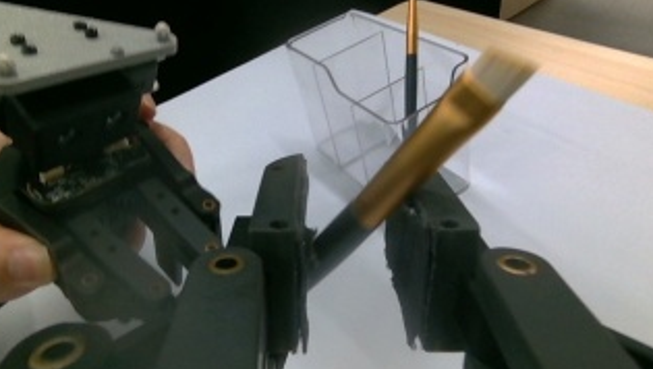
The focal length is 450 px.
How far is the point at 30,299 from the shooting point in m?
0.33

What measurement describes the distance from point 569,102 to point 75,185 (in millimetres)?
351

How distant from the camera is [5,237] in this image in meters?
0.15

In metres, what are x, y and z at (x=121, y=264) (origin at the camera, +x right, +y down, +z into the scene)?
(-0.072, 0.028, 0.156)

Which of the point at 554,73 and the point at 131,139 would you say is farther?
the point at 554,73

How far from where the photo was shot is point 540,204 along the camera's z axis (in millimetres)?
295

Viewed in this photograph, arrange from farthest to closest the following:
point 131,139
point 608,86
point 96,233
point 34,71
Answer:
1. point 608,86
2. point 131,139
3. point 96,233
4. point 34,71

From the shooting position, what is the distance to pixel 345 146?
0.32 meters

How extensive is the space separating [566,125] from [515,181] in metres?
0.07

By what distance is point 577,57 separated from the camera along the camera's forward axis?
43.6 cm

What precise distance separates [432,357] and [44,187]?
197mm

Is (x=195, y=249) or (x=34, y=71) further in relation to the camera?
(x=195, y=249)

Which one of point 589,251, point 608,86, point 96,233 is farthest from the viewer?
point 608,86

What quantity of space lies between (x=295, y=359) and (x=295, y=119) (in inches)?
9.36

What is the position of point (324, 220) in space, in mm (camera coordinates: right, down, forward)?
(-2, 26, 325)

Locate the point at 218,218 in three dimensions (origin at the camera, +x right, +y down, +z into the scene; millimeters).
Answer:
(-45, 14, 185)

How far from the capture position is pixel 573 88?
372mm

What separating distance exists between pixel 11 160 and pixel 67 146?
0.103 ft

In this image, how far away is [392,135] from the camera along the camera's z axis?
0.839 ft

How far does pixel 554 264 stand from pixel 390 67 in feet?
0.56

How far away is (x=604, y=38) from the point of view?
1320mm

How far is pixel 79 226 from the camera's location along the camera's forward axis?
0.16 m
